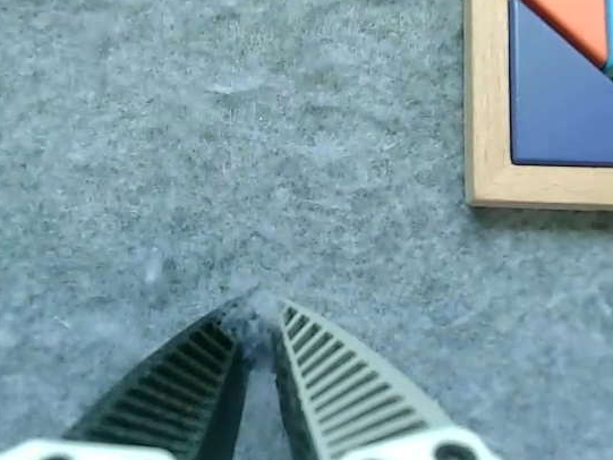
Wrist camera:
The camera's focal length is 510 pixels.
How far back from the lens is pixel <434, 348>?
[1] 7.5 centimeters [2] 13.3 centimeters
Answer: [2] 13.3 centimeters
In this picture, how far from the camera is pixel <354, 288>?
[1] 19.9 centimeters [2] 13.7 centimeters [3] 29.0 centimeters
Answer: [2] 13.7 centimeters
quick check: pixel <439, 355> or pixel <212, 366> closer to cam?
[1] pixel <212, 366> [2] pixel <439, 355>
Answer: [1] pixel <212, 366>
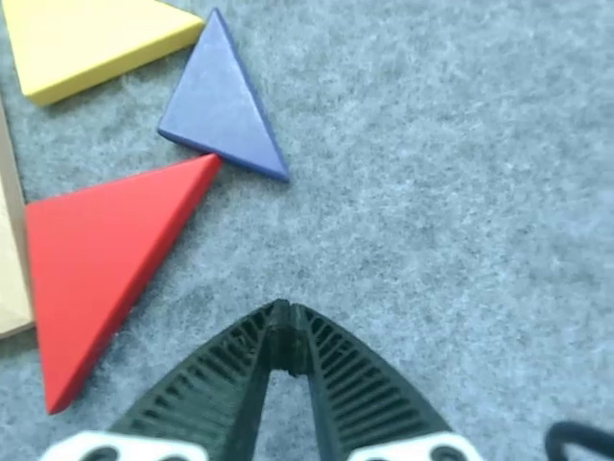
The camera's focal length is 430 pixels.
How far back from the lens is pixel <295, 83>?
[1] 15.1 centimeters [2] 3.4 centimeters [3] 1.6 centimeters [4] 7.2 centimeters
Answer: [1] 15.1 centimeters
In this picture, how far from the camera is pixel <126, 257>?
[1] 7.8 centimeters [2] 13.6 centimeters
Answer: [2] 13.6 centimeters
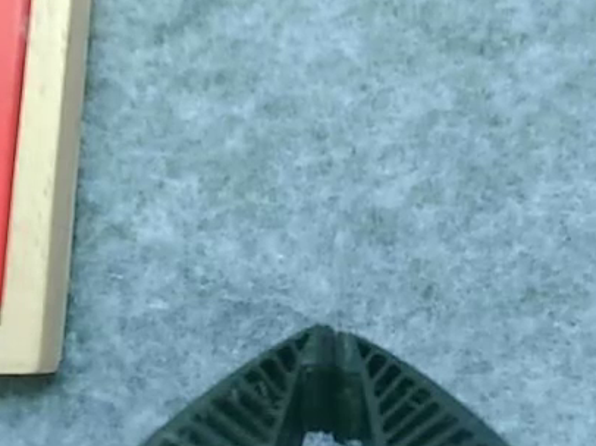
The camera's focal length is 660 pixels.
How far back from the lens is pixel <238, 239>?
[1] 30.7 centimeters [2] 14.8 centimeters [3] 7.2 centimeters [4] 63.5 centimeters
Answer: [2] 14.8 centimeters
In this picture, how far from the camera is pixel <398, 163>?
[1] 28.6 centimeters [2] 14.5 centimeters
Answer: [2] 14.5 centimeters
